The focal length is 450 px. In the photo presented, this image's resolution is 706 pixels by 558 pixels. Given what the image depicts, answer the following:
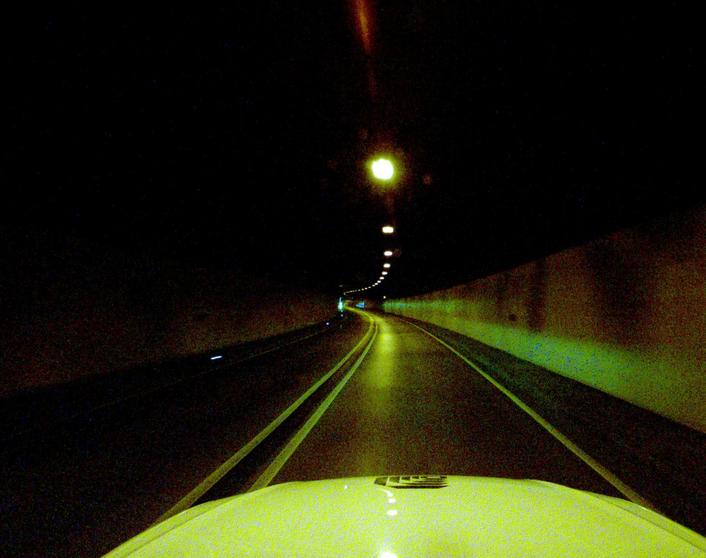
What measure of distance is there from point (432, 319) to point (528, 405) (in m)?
30.6

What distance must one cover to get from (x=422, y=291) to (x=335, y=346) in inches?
1102

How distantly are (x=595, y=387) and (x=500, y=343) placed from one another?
7359mm

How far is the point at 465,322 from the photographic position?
71.4 ft

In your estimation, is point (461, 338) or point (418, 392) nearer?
point (418, 392)

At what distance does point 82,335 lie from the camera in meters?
9.30

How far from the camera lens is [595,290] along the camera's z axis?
739 centimetres

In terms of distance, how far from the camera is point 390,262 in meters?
34.0

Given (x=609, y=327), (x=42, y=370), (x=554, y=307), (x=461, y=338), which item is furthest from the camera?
(x=461, y=338)

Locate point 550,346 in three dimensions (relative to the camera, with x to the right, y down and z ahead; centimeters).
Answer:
(452, 149, 950)

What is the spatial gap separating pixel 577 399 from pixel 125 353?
372 inches

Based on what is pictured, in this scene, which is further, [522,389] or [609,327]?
[522,389]

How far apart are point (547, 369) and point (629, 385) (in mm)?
3537

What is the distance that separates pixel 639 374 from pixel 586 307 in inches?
83.3

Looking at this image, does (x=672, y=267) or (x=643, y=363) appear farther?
(x=643, y=363)

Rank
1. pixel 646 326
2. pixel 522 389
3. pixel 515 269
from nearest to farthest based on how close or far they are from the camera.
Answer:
pixel 646 326, pixel 522 389, pixel 515 269

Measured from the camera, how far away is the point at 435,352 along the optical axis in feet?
48.5

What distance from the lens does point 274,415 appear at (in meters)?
6.51

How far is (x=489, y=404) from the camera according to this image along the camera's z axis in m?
6.67

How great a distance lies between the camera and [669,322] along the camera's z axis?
519 centimetres

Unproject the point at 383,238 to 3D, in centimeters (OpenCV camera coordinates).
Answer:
(171, -196, 2194)

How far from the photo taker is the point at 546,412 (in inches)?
241

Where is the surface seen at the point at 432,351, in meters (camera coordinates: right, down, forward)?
(2.89, 2.49, 15.24)
